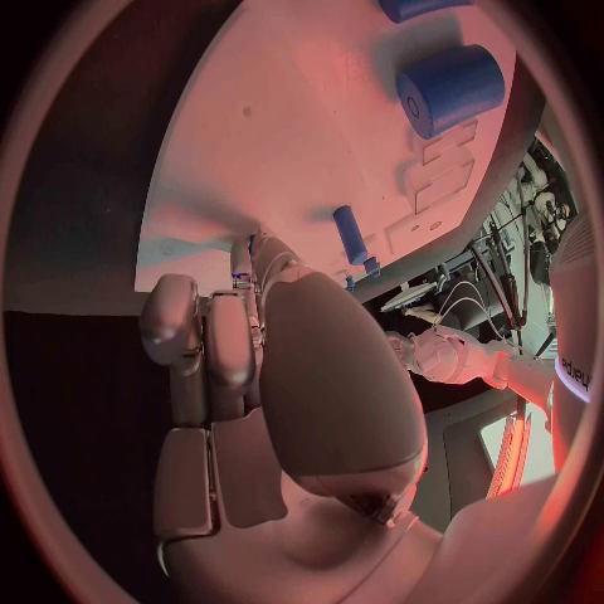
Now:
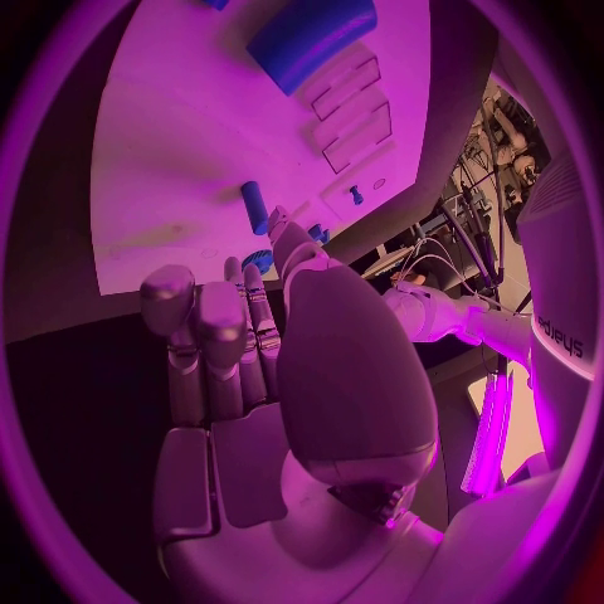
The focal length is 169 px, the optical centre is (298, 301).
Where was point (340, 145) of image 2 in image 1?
[428, 190]
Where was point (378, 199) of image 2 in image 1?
[427, 238]
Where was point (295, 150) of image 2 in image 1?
[387, 184]
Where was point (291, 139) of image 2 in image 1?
[388, 172]
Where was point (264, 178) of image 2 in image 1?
[352, 204]
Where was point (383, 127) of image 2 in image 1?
[462, 180]
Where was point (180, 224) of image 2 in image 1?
[253, 231]
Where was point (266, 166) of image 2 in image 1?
[358, 193]
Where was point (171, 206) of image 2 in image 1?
[252, 209]
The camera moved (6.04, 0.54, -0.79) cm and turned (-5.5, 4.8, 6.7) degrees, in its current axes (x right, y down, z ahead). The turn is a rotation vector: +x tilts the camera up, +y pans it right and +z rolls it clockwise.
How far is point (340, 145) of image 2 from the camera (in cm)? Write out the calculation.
In image 1: (428, 190)
Lens distortion: too large to triangulate
Depth by eye ≈ 12.2 cm
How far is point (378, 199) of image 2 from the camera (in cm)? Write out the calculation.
In image 1: (427, 238)
Lens distortion: too large to triangulate
Depth by eye ≈ 26.8 cm
